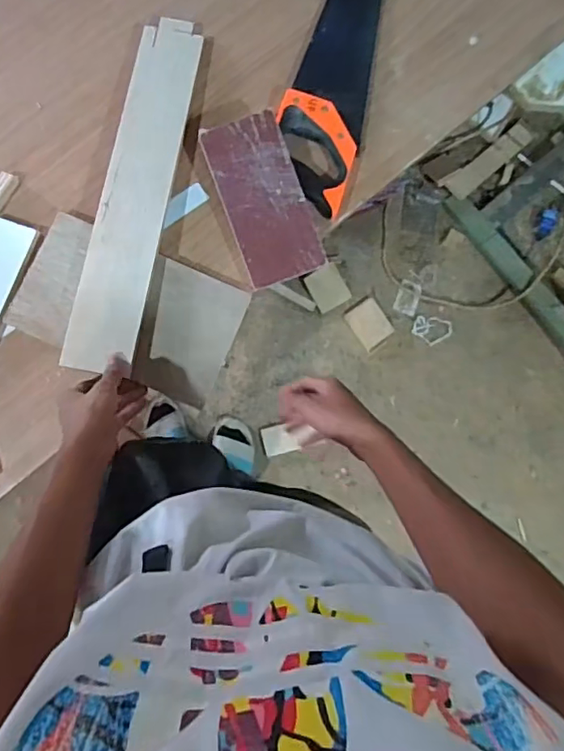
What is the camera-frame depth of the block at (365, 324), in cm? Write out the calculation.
Opposite edges: (355, 305), (382, 343)
Actual size across the view ≈ 12.2 cm
Size in the image = √((382 - 355)² + (343 - 305)²) = 47 px
Focal length ≈ 560 px
Distance from the camera = focal length · actual size / size in the image = 560 · 12.2 / 47 = 145.4 cm
